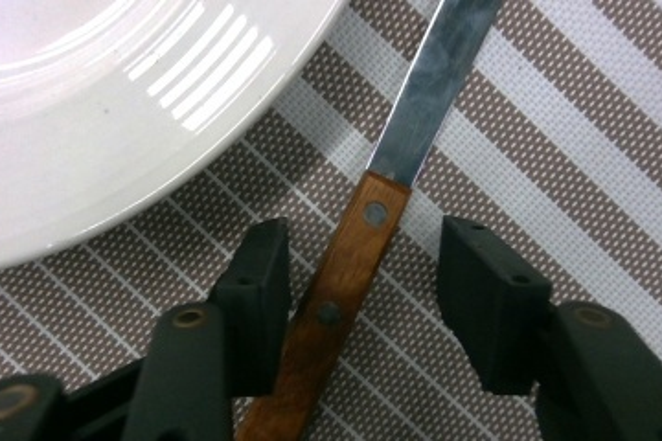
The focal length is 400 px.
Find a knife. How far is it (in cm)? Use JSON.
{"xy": [280, 412], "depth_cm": 9.5}
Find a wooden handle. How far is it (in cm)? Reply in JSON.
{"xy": [322, 320], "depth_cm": 9.3}
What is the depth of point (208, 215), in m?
0.112
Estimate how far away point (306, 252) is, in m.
0.111
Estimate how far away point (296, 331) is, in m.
0.094
